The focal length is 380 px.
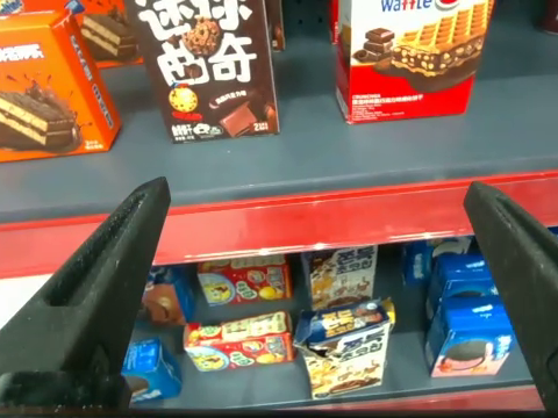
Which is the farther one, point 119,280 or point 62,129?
point 62,129

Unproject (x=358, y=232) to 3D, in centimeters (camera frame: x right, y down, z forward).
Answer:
(5.6, 1.7, 26.7)

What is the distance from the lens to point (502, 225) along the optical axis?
10.2cm

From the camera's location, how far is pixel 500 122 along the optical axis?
0.990 ft

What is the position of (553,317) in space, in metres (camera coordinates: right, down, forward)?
(0.060, 0.024, 0.081)

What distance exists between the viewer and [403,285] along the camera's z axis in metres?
0.677

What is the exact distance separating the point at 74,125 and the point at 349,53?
220mm

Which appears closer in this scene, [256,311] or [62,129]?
[62,129]

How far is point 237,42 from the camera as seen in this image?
262mm

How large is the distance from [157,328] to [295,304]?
0.241 meters

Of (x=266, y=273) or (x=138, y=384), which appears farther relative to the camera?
(x=266, y=273)

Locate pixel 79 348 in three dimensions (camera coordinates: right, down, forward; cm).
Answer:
(-3.7, 2.6, 7.1)

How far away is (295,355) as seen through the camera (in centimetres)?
59.2

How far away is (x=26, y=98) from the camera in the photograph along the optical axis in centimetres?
28.7

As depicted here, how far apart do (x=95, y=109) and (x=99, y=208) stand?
84 mm

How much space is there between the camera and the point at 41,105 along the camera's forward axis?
0.291 metres

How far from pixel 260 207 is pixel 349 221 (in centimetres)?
6.2

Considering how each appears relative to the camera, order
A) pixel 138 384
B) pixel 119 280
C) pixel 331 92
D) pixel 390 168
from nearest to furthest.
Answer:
pixel 119 280 < pixel 390 168 < pixel 331 92 < pixel 138 384

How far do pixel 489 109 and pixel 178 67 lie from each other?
253 millimetres

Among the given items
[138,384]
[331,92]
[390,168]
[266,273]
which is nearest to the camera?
[390,168]

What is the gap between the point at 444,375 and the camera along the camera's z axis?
0.563m

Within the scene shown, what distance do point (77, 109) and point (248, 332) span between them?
0.375 meters

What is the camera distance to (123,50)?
44.4 centimetres
